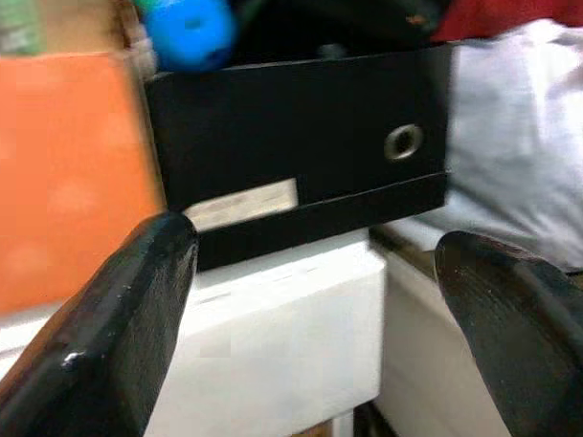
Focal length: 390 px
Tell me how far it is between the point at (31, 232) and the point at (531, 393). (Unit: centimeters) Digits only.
21.4

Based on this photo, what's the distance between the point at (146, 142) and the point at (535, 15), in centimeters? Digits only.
34.4

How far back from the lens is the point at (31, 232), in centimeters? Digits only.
19.3

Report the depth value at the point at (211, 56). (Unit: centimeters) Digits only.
18.2

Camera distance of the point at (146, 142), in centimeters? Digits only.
19.5

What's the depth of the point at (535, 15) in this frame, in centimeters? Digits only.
33.5

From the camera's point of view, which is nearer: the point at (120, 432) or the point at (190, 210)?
point at (120, 432)

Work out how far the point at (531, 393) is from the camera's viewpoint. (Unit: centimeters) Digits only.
6.8

